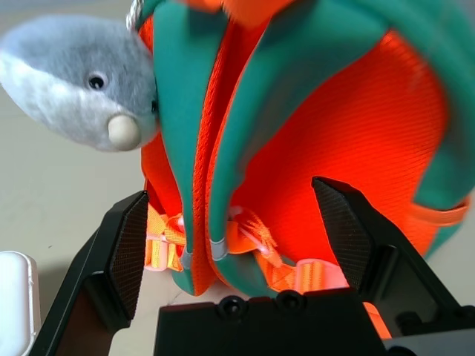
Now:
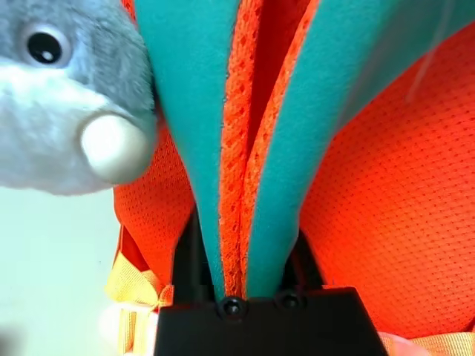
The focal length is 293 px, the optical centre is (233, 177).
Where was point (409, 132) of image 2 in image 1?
[351, 120]
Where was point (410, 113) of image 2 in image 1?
[351, 108]
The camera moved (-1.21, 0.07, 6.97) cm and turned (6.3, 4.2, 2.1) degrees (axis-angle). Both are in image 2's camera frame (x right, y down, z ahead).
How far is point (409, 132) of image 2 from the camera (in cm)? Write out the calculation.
Match in image 1: (351, 120)
Lens distortion: small
Without the rotation = (351, 120) rotated by (-6.3, -4.2, -2.1) degrees = (324, 150)
Shift in x = 324 − 409 = -85 px
Pixels from centre = 324 − 233 = 91 px
Depth = (focal length × move right − pixels from centre × move ahead) / shift = (293 × (-1.21) − 91 × 6.97) / (-85) = (-354.53 − 634.27) / (-85) = -988.8 / (-85) = 11.6 cm
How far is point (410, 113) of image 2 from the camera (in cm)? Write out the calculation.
Match in image 1: (351, 108)
Lens distortion: small
Without the rotation = (351, 108) rotated by (-6.3, -4.2, -2.1) degrees = (323, 139)
Shift in x = 323 − 410 = -87 px
Pixels from centre = 323 − 233 = 90 px
Depth = (focal length × move right − pixels from centre × move ahead) / shift = (293 × (-1.21) − 90 × 6.97) / (-87) = (-354.53 − 627.3) / (-87) = -981.83 / (-87) = 11.3 cm
